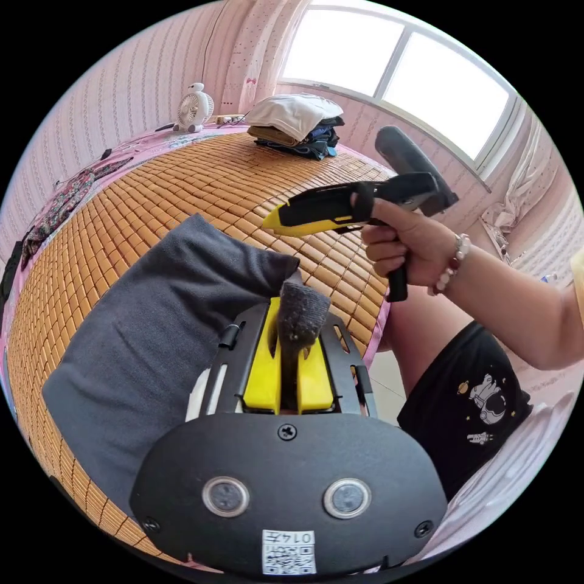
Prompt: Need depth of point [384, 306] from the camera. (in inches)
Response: 10.4 in.

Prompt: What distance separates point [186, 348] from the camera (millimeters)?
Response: 162 mm.

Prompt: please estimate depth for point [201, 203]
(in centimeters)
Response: 28.0 cm.

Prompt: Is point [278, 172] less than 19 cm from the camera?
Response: No.

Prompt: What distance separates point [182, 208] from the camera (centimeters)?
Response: 26.6 cm.

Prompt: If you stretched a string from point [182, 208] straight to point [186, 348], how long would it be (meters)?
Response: 0.271 m.

